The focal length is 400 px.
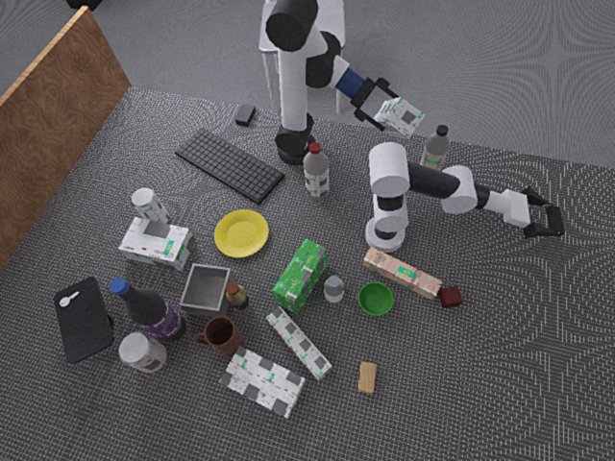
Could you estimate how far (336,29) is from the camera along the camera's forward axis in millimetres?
2066

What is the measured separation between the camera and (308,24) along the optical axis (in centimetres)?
87.7

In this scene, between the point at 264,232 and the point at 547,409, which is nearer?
the point at 547,409

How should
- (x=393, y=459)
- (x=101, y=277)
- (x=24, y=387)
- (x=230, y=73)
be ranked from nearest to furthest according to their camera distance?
(x=393, y=459) < (x=24, y=387) < (x=101, y=277) < (x=230, y=73)

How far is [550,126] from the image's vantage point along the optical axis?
2.260 meters

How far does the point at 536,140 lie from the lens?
7.273 feet

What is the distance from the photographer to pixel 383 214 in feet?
3.170

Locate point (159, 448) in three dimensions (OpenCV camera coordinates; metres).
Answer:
(-0.333, 0.491, 0.910)

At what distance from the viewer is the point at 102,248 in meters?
1.173

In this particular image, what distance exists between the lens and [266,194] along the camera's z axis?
3.992 feet

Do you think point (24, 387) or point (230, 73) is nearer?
point (24, 387)

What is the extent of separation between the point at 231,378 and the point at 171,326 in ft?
0.619

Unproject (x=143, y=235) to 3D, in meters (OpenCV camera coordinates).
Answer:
(-0.452, 0.015, 1.112)

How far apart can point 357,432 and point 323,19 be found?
1.972 metres

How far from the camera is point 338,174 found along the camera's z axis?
125.2cm

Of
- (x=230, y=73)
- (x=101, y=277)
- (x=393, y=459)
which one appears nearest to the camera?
(x=393, y=459)

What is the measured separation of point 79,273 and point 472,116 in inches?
84.21

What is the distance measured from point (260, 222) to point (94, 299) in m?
0.470

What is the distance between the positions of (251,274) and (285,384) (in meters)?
0.313

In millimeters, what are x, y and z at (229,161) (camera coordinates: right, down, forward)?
(-249, -218, 1281)

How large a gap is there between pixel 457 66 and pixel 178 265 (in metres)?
2.244

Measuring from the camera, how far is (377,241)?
3.580 ft

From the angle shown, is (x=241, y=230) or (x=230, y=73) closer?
(x=241, y=230)
